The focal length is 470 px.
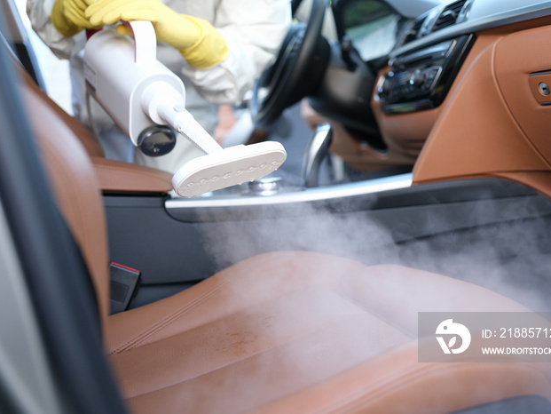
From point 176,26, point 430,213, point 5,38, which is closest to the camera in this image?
point 5,38

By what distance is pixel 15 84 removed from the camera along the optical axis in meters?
0.30

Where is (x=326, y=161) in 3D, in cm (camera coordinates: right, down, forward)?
(22, -20, 204)

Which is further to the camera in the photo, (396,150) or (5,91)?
(396,150)

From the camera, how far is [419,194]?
40.2 inches

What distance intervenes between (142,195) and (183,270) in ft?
0.57

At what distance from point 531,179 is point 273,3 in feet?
2.37

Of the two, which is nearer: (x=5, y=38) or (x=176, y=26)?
(x=5, y=38)

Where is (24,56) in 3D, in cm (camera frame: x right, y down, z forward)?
(-51, -31, 97)

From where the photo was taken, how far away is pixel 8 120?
0.28m

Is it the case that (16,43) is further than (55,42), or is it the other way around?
(55,42)

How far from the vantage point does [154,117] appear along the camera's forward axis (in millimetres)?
778

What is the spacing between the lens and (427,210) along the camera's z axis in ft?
3.39

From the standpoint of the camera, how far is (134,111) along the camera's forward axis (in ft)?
2.63

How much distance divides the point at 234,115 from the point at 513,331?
202 cm

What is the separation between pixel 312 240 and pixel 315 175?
32 cm

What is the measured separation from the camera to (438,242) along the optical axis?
1061 mm

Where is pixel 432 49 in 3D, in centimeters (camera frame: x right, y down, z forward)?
(36, -36, 109)

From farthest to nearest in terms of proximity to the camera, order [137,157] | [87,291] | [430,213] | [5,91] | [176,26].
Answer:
1. [137,157]
2. [430,213]
3. [176,26]
4. [87,291]
5. [5,91]

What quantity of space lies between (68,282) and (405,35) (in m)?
1.19

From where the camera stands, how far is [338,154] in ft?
6.10

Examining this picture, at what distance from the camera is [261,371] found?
2.05ft

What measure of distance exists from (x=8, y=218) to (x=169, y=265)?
68cm
